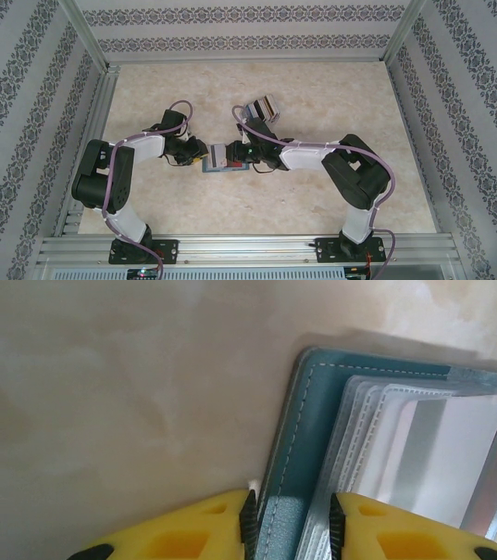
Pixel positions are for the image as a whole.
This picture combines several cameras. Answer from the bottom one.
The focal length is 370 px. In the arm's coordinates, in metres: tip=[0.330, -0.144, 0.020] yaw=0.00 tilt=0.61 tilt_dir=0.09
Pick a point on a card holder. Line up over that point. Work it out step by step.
Card holder: at (298, 419)
Where the gripper would land: (289, 505)
Error right in the picture ≈ 0.003 m
Error up in the picture ≈ 0.024 m
Picture right, in the arm's axes = (cos(yaw), sin(yaw)) = (cos(0.00), sin(0.00)) = (1.000, 0.000)
Picture up, in the arm's axes = (-sin(yaw), cos(yaw)) = (0.000, 1.000)
Move = error right × picture right + error up × picture up = 0.003 × (1.000, 0.000) + 0.024 × (0.000, 1.000) = (0.003, 0.024) m
Target = tip + move = (0.330, -0.144) + (0.003, 0.024) = (0.333, -0.120) m
Distance to move = √(0.003² + 0.024²) = 0.024 m
Lined up already (within 0.02 m)? 0.024 ≥ 0.02, so no
